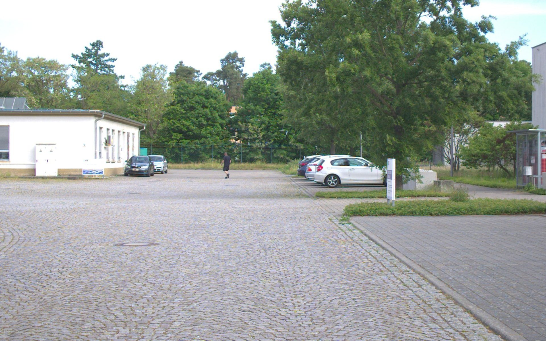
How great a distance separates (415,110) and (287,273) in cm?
2113

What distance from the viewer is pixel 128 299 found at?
10.3 metres

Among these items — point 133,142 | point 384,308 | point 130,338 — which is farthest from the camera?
point 133,142

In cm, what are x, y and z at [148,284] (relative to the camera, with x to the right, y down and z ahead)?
(-142, 136, 1129)

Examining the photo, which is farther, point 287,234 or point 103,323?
point 287,234

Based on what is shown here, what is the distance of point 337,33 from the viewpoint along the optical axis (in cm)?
3325

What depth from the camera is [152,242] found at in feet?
57.1

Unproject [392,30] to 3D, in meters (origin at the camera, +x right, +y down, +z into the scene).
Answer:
(4.50, -5.07, 36.34)

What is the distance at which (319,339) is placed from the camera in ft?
26.8

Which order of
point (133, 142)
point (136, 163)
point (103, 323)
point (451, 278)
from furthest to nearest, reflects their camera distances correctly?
point (133, 142), point (136, 163), point (451, 278), point (103, 323)

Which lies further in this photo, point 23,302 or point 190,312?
point 23,302

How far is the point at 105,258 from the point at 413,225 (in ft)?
25.9

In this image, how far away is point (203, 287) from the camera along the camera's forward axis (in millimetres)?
11088

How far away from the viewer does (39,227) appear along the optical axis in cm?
2105

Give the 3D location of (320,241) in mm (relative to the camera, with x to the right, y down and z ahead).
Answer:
(869, 1303, 17156)

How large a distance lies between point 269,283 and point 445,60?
21076 mm

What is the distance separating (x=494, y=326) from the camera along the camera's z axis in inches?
342

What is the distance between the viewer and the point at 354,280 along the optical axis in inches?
466

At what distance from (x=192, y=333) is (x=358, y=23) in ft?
80.9

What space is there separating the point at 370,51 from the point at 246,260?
18486 mm

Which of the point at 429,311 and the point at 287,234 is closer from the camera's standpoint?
the point at 429,311

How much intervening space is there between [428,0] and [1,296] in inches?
973

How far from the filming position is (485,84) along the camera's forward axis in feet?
104
